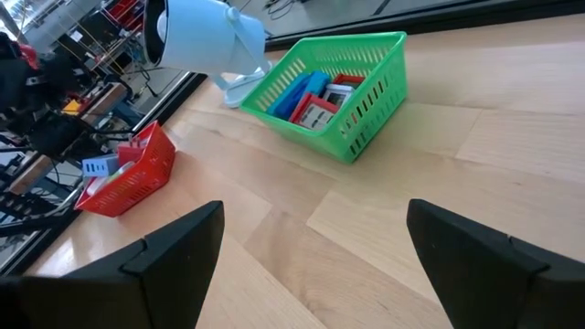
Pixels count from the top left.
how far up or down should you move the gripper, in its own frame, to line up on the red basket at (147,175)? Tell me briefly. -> Shift 11.2 centimetres down.
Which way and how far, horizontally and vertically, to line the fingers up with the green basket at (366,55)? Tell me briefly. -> Go 6.0 centimetres to the right and 5.3 centimetres up.
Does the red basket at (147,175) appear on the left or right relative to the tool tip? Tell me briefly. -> Left for the red basket at (147,175).
